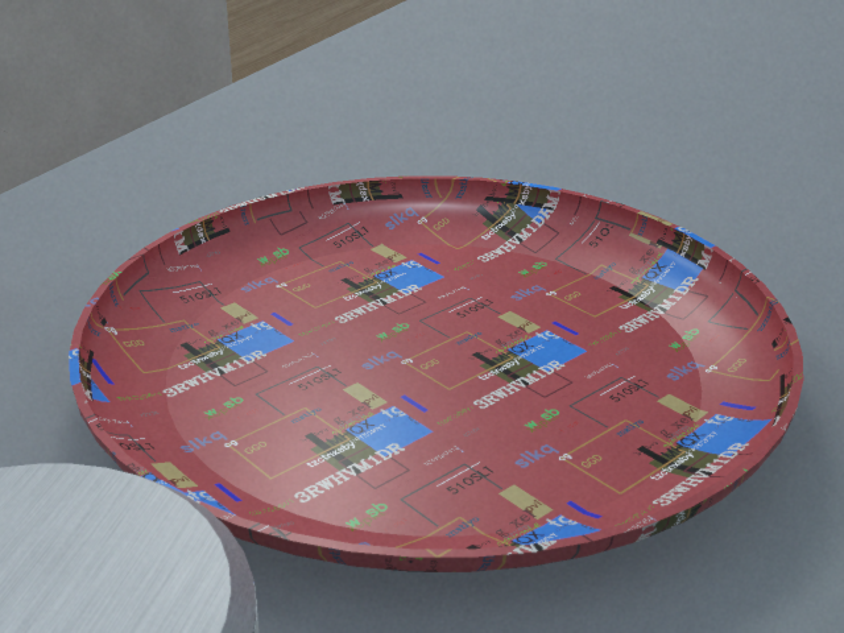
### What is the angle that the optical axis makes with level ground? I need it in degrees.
30

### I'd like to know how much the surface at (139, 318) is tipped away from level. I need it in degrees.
26

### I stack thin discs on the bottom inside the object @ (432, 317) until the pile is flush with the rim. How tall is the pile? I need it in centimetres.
1.4

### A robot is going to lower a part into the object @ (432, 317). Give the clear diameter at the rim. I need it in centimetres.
18.1

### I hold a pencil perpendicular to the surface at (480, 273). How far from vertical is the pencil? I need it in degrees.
0

